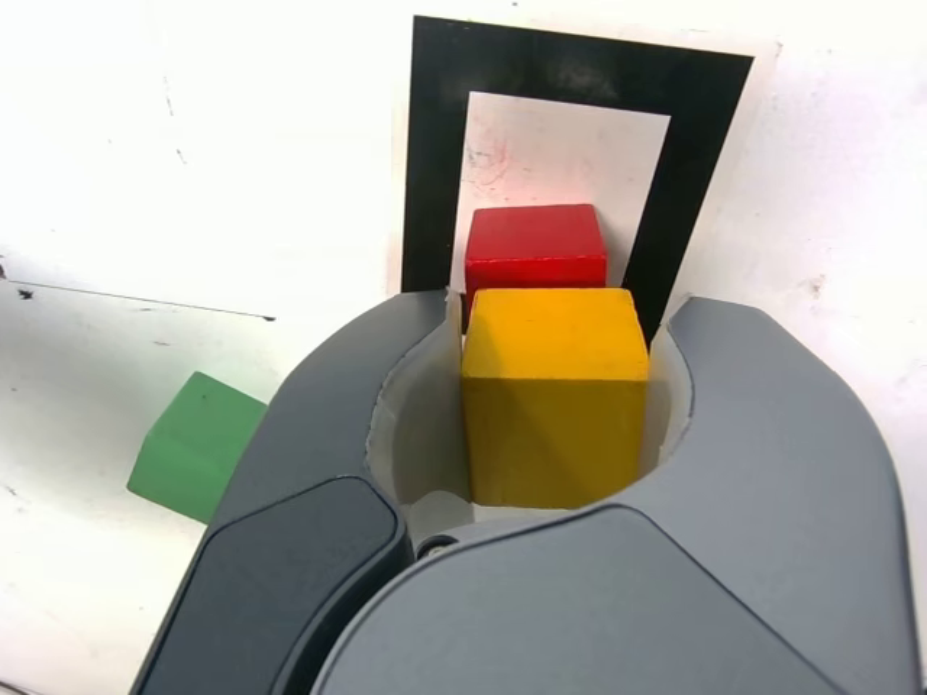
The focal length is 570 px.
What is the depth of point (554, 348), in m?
0.125
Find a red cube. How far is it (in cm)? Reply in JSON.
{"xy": [519, 246], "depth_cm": 16.4}
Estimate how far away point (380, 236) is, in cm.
20.0
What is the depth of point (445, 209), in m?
0.192
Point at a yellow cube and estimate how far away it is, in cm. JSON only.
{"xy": [555, 358], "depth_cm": 12.3}
